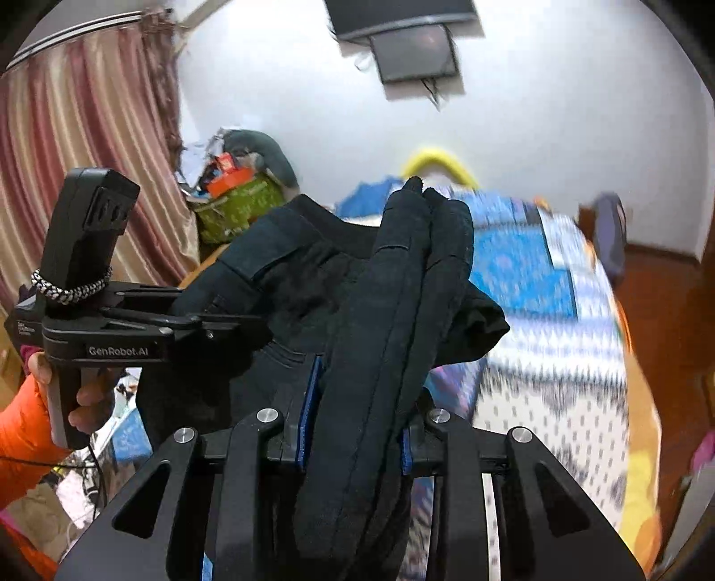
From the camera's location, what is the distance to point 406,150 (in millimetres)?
1352

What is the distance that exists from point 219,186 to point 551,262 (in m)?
1.589

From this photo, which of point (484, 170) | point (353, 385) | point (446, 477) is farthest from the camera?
point (484, 170)

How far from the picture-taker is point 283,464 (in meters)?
0.063

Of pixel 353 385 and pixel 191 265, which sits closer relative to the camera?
pixel 353 385

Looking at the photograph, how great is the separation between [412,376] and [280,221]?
155 mm

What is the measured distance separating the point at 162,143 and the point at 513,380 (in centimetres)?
220.3

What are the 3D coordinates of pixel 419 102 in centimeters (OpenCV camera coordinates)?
(35.8, -100.8, 113.7)

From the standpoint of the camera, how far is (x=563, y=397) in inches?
9.72

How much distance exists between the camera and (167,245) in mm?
1465

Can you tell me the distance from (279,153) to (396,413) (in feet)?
5.820

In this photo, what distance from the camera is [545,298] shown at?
0.369 metres

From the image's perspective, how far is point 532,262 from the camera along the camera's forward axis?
1.417ft

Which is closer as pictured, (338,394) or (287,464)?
(287,464)

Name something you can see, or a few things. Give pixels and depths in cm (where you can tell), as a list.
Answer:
- patterned patchwork bedspread [559,335]: 31.1 cm
- curtain [81,157]
- pants [393,313]

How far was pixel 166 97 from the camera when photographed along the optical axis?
1292 mm

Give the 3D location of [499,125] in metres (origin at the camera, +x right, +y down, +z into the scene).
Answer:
(0.761, -0.875, 1.055)

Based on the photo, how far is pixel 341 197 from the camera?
1.699 metres
